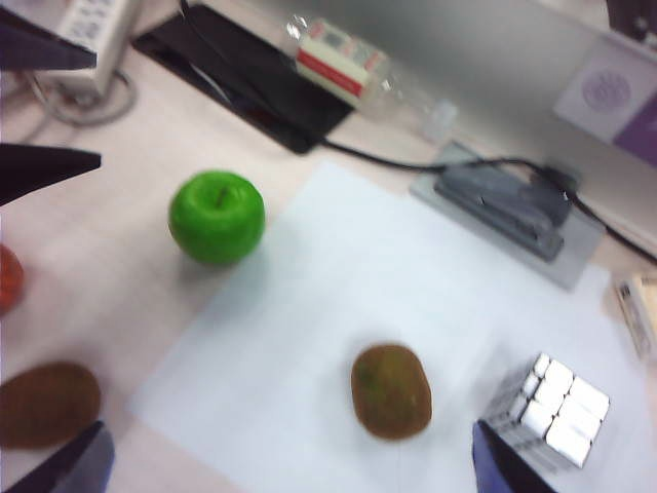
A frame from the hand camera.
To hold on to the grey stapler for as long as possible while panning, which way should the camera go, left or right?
right

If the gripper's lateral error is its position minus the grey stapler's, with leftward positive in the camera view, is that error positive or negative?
positive

